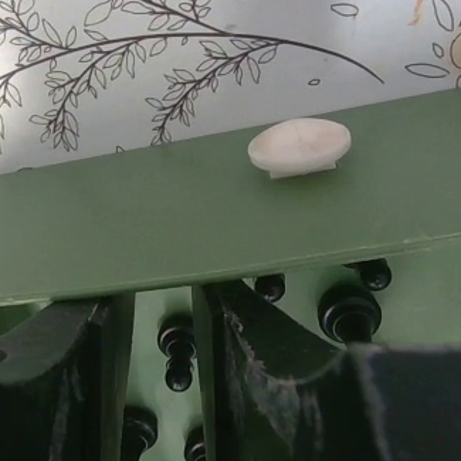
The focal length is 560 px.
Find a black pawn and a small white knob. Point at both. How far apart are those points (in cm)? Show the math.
Black pawn: pixel (178, 336), depth: about 17.6 cm
Small white knob: pixel (304, 145), depth: about 11.1 cm
Difference across the image: about 6.1 cm
Depth difference = 17.6 - 11.1 = 6.5 cm
Straight-line distance = sqrt(difference across the image^2 + depth difference^2) = sqrt(6.1^2 + 6.5^2) = 8.9 cm
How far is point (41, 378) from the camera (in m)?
0.061
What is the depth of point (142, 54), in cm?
14.8
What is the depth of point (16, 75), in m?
0.154
